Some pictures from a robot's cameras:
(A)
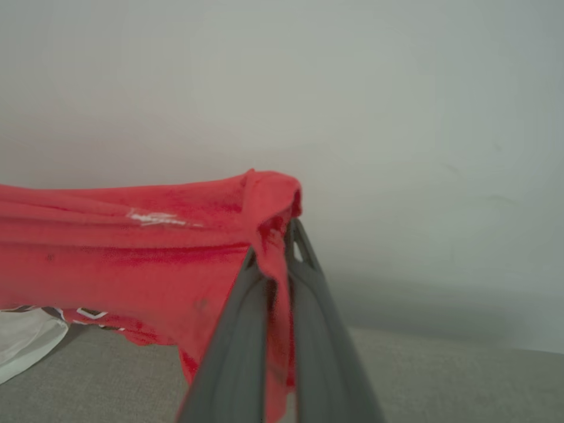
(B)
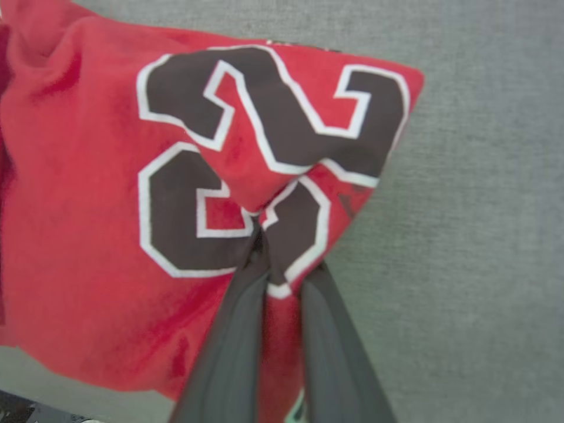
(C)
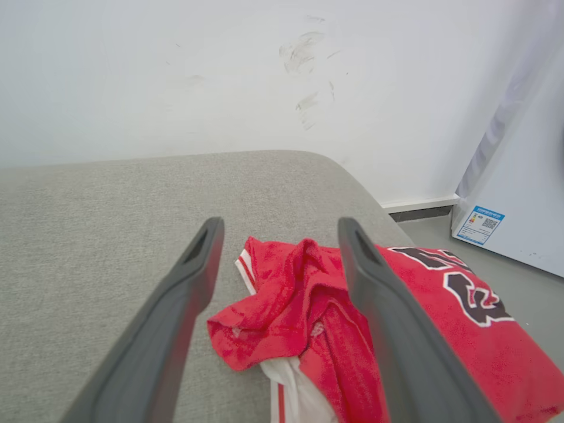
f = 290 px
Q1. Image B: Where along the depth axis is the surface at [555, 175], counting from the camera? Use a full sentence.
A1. The distance from the camera to the surface at [555, 175] is 115 millimetres.

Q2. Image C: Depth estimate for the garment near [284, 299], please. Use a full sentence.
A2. In camera coordinates, the garment near [284, 299] has a depth of 181 millimetres.

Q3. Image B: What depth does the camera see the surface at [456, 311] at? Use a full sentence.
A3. Along the camera's viewing axis, the surface at [456, 311] is 120 millimetres out.

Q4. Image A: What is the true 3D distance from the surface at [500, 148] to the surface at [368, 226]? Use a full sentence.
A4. The actual distance between the surface at [500, 148] and the surface at [368, 226] is close to 127 millimetres.

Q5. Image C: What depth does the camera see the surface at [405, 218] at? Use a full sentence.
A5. The distance between the lens and the surface at [405, 218] is 823 millimetres.

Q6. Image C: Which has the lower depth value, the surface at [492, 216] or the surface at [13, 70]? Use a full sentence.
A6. Looking at the surface at [492, 216] and the surface at [13, 70], the camera sits closer to the surface at [13, 70].

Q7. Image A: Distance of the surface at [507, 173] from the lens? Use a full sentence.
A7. The surface at [507, 173] appears at a camera distance of 234 millimetres.

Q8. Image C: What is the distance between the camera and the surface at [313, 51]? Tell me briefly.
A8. The surface at [313, 51] is at a depth of 511 millimetres.

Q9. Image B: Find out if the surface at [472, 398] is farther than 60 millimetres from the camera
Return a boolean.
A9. true

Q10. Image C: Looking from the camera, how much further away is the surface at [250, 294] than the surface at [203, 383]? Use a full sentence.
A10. Measured from the camera, the surface at [250, 294] sits behind the surface at [203, 383] by 50 millimetres.

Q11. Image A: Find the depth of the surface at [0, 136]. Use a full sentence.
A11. The z-distance from the camera to the surface at [0, 136] is 270 millimetres.

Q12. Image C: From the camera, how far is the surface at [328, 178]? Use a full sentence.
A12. The image puts the surface at [328, 178] at a depth of 383 millimetres.

